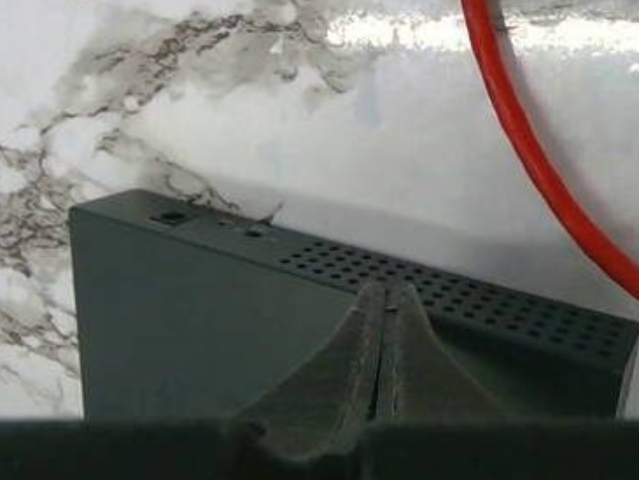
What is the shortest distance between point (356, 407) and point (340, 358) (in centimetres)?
1.9

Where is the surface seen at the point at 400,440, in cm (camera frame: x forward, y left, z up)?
(3.4, -0.4, -1.0)

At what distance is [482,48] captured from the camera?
0.145 meters

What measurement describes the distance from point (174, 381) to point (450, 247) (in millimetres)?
88

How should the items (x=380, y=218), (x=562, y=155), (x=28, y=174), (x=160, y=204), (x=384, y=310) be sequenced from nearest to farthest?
(x=384, y=310) < (x=562, y=155) < (x=380, y=218) < (x=160, y=204) < (x=28, y=174)

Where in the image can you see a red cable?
[554, 186]

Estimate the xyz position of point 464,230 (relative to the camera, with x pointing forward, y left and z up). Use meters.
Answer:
(0.166, -0.036, 0.002)

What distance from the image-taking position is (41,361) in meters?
0.286

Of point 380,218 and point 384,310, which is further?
point 380,218

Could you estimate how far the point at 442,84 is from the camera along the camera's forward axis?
15.9 cm

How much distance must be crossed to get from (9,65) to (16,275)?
8.0cm

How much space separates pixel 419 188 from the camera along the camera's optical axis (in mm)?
170

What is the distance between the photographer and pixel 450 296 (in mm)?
156

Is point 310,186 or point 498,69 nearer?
point 498,69

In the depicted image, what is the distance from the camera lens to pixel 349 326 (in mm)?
117

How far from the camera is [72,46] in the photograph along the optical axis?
22.6cm

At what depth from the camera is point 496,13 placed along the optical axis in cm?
14.7

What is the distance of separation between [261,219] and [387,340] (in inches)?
3.88
